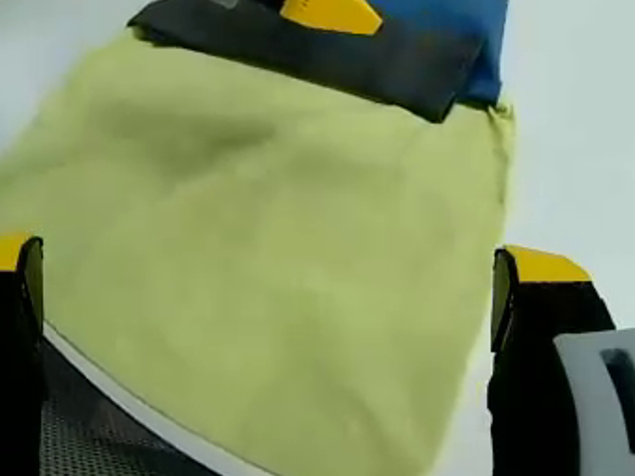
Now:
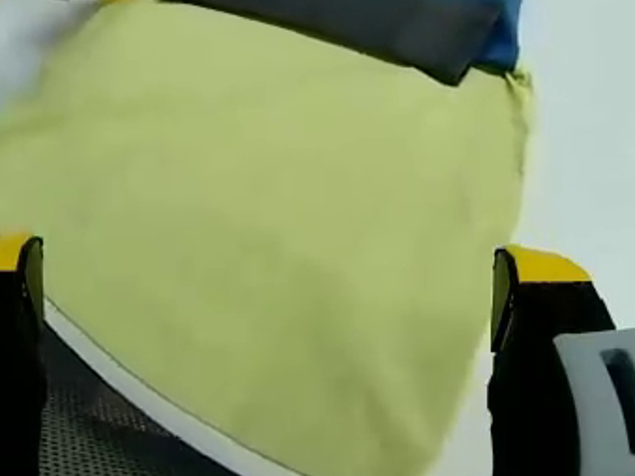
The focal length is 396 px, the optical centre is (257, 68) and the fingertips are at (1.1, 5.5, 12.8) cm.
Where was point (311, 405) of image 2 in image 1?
[307, 418]
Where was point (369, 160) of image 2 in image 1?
[356, 195]
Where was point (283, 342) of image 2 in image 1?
[279, 361]
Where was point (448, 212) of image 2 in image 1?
[432, 243]
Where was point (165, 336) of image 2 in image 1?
[165, 359]
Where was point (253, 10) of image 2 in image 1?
[243, 52]
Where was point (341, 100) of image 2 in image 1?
[328, 139]
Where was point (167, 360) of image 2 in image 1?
[169, 381]
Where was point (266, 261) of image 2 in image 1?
[261, 289]
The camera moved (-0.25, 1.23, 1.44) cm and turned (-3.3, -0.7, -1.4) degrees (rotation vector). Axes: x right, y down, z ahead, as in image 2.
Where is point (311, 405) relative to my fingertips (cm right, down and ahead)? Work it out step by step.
Same point in image 1: (307, 418)
Lens distortion: too large to triangulate
Depth ≈ 11.4 cm
Right of the camera ≈ 2.1 cm
Down from the camera ≈ 13.4 cm
Offset = (right, down, depth) - fingertips = (2.1, 13.4, 11.4) - (1.1, 5.5, 12.8) = (1.0, 7.9, -1.4) cm
Between the fingers? no
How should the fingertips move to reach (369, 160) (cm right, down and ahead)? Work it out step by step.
Same point in image 1: (356, 195)
Lens distortion: too large to triangulate
Depth ≈ 19.7 cm
Right of the camera ≈ 5.8 cm
Down from the camera ≈ 4.8 cm
Offset = (right, down, depth) - fingertips = (5.8, 4.8, 19.7) - (1.1, 5.5, 12.8) = (4.7, -0.7, 6.9) cm
Between the fingers? no
